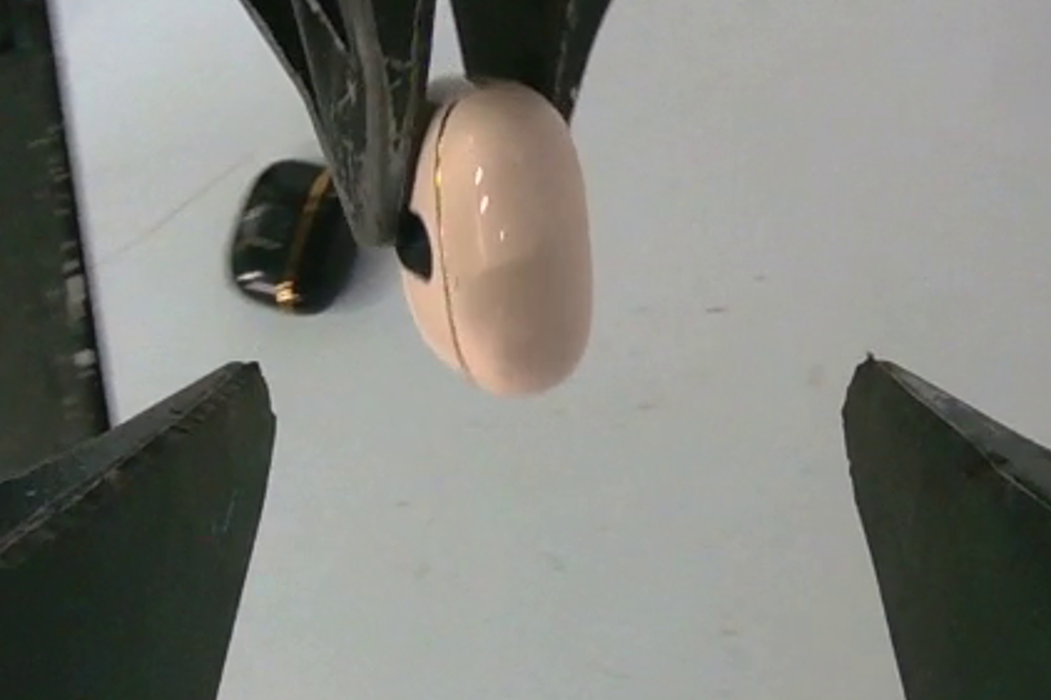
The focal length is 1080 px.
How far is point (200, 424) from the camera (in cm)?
12.0
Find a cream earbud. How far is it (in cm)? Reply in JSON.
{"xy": [496, 208], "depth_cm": 16.3}
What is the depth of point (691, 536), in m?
0.340
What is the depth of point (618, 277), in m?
0.363
